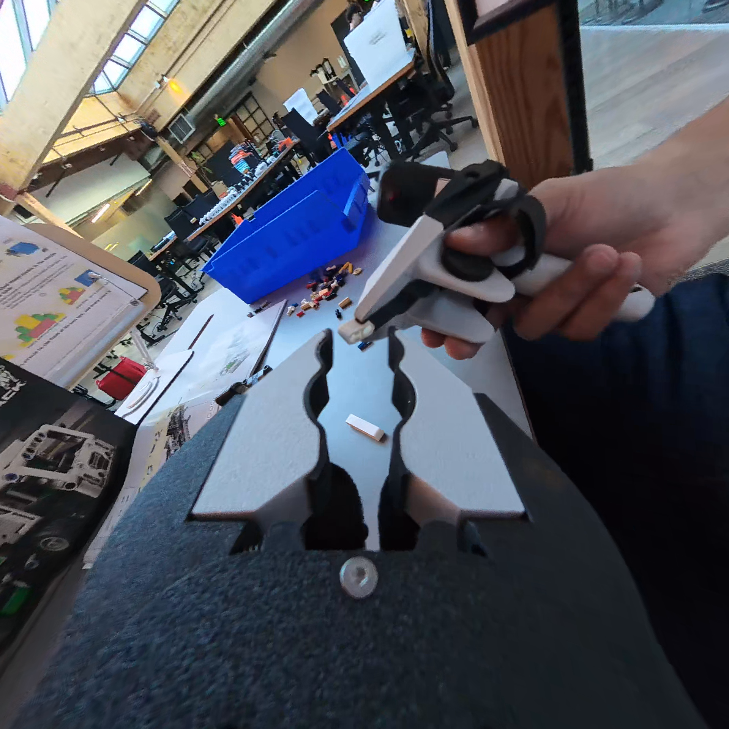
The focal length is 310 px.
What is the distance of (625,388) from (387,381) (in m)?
0.197

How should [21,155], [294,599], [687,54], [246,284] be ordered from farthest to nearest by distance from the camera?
[21,155], [687,54], [246,284], [294,599]

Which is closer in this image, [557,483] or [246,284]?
[557,483]

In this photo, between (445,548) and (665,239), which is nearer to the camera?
(445,548)

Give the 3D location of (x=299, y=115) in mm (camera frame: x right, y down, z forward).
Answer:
(-615, -2347, 2889)

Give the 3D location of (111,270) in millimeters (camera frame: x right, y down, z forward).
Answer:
(-452, -169, 548)

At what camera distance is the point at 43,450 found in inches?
14.04

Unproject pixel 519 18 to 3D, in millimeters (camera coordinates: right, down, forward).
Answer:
(216, -483, 427)

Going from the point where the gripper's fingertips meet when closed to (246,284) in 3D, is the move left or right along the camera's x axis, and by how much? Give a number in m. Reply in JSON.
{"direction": "left", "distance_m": 0.222}

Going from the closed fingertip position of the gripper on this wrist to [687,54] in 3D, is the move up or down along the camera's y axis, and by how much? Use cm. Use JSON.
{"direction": "up", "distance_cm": 170.2}

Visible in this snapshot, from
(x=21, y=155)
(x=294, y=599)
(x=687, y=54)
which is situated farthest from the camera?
(x=21, y=155)

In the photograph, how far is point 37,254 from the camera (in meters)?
0.507

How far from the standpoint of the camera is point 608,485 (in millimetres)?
239

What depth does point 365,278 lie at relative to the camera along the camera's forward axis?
0.411 m

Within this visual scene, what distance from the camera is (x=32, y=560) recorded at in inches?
12.93

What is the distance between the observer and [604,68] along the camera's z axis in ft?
7.078

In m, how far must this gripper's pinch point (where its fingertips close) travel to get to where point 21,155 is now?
8.145

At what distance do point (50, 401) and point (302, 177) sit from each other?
544mm

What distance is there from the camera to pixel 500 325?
0.655 ft

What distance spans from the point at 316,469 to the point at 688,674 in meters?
0.261

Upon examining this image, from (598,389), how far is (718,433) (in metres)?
0.075

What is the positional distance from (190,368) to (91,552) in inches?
11.96

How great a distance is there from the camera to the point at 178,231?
15.356ft

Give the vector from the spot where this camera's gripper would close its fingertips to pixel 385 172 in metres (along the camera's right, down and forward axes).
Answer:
(0.016, -0.133, 0.082)

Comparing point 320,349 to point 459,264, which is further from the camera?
point 459,264

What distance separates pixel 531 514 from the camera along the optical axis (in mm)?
63

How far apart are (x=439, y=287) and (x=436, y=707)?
0.179 metres
